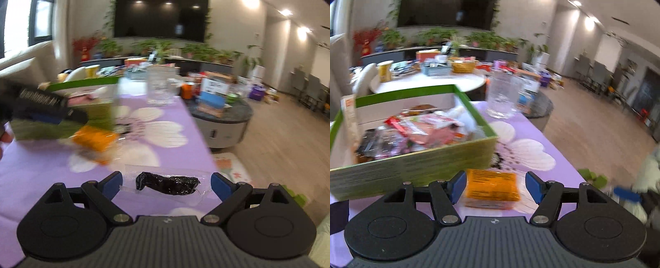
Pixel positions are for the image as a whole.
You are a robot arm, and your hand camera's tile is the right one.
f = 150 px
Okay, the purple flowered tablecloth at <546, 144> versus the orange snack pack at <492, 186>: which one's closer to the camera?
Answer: the orange snack pack
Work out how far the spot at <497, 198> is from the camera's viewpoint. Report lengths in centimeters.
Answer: 17.6 centimeters
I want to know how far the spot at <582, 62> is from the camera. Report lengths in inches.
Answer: 127.1 inches
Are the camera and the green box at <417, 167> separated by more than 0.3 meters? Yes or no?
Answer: no
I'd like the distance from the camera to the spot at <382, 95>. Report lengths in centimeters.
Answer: 25.9 centimeters
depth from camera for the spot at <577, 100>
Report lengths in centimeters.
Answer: 252.0 centimeters
